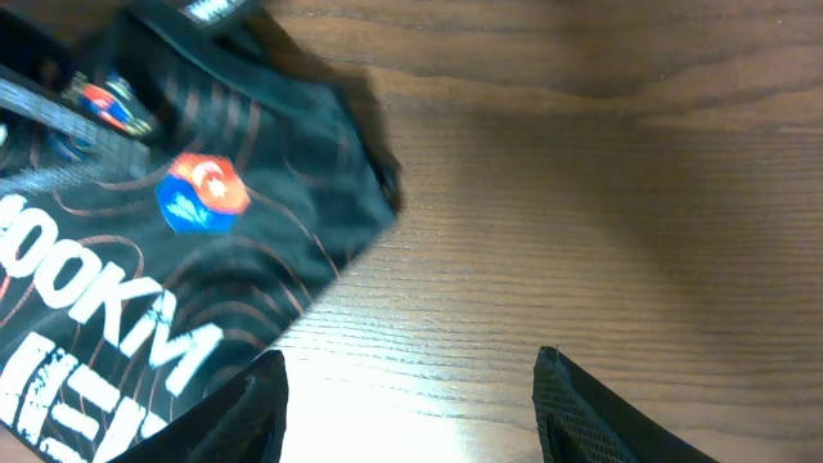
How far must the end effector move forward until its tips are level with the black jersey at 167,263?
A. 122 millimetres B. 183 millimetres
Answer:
A
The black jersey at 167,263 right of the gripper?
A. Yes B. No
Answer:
B
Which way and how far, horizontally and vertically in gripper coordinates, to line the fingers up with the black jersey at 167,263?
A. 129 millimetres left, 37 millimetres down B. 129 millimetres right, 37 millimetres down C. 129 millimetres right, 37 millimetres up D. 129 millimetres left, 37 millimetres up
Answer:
A
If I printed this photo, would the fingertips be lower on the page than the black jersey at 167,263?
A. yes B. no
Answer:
A
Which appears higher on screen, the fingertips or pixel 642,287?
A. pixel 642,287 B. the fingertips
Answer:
A
